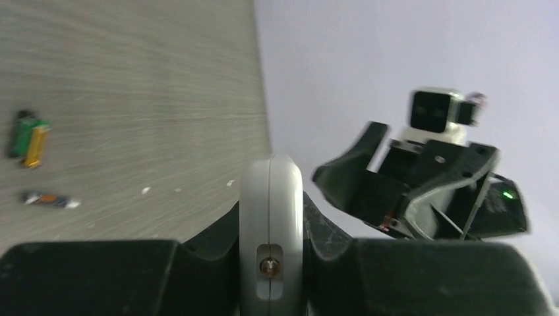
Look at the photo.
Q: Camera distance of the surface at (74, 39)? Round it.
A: 29 centimeters
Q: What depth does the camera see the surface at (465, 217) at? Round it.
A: 23 centimeters
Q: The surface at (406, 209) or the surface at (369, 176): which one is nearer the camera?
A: the surface at (406, 209)
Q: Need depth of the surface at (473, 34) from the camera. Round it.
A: 70 centimeters
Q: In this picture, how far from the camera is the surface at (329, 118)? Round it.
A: 82 centimeters
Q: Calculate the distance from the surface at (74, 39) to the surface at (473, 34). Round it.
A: 83 centimeters
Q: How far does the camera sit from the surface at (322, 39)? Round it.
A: 79 centimeters
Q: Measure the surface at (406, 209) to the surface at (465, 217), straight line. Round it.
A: 9 centimeters
